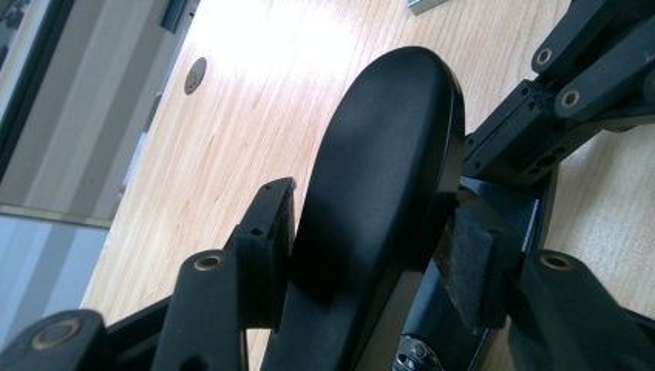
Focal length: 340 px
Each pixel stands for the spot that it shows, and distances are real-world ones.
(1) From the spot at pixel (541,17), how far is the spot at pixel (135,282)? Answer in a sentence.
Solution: distance from the spot at pixel (541,17) to the spot at pixel (135,282) is roughly 42.8 centimetres
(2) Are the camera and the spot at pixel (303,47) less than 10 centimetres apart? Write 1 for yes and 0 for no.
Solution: 0
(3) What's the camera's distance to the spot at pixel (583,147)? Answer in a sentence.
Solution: The distance from the camera to the spot at pixel (583,147) is 13.6 centimetres.
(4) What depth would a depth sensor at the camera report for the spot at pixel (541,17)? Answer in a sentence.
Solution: The range from the camera to the spot at pixel (541,17) is 16.0 centimetres.
